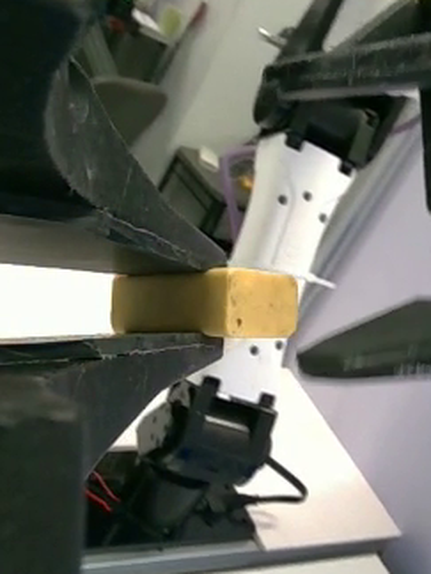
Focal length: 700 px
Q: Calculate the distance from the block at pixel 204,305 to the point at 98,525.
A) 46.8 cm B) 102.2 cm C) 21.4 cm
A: A
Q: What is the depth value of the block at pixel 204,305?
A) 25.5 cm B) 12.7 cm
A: B
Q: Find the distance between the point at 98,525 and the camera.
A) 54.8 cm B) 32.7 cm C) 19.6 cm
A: A
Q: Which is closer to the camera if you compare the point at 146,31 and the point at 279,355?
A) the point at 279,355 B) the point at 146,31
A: A
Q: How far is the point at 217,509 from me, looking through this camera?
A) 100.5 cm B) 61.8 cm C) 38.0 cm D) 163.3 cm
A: B
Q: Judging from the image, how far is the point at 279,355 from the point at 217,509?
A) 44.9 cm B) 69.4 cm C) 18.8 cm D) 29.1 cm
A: C
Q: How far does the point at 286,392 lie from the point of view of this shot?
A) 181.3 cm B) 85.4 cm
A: B
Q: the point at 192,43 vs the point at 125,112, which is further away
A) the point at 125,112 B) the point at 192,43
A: B
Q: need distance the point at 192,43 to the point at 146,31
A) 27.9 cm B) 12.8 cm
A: A
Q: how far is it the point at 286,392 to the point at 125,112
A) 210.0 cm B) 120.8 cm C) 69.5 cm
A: B
